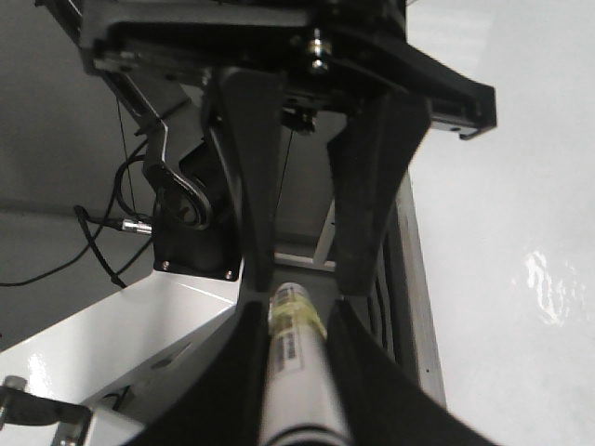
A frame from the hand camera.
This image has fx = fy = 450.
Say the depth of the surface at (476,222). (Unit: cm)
Approx. 44.0 cm.
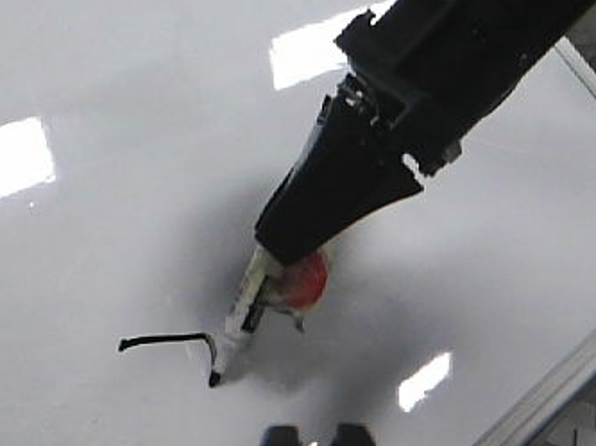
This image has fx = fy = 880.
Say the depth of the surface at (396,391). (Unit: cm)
Approx. 45.8 cm.
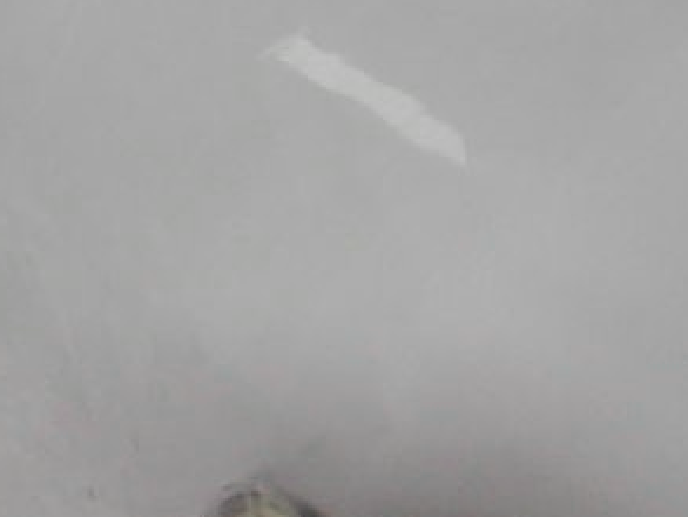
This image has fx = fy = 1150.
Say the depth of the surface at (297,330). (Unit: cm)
Approx. 19.5 cm.
